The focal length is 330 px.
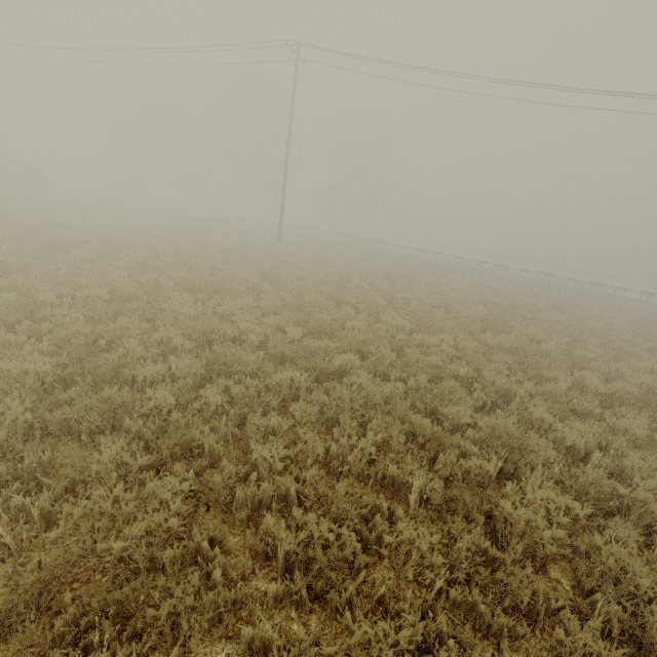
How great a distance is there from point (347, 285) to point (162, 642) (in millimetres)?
11990

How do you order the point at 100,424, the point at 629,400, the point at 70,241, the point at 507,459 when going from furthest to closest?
the point at 70,241, the point at 629,400, the point at 507,459, the point at 100,424

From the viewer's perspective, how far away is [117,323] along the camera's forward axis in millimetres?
6742

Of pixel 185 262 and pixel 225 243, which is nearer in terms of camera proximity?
pixel 185 262

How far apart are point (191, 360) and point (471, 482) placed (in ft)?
15.7

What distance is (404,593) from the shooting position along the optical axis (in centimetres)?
294

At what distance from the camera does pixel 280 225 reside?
2408 cm

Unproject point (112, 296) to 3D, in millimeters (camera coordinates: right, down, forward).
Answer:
(-5494, -822, 8352)

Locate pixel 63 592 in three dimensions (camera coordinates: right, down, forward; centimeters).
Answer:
(-221, 220, 273)

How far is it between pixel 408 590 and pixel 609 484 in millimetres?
3262

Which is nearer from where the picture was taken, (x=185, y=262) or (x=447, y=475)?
(x=447, y=475)

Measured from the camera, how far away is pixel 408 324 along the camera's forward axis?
31.9 feet

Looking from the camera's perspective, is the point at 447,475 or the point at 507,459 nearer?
the point at 447,475

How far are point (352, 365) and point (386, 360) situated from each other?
750 millimetres

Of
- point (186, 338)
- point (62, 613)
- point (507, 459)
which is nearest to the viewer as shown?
point (62, 613)

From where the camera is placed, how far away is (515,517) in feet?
11.8

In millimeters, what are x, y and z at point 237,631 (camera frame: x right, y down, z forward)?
(-729, 2435, 2637)

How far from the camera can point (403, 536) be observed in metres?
3.17

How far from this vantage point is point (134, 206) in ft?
110
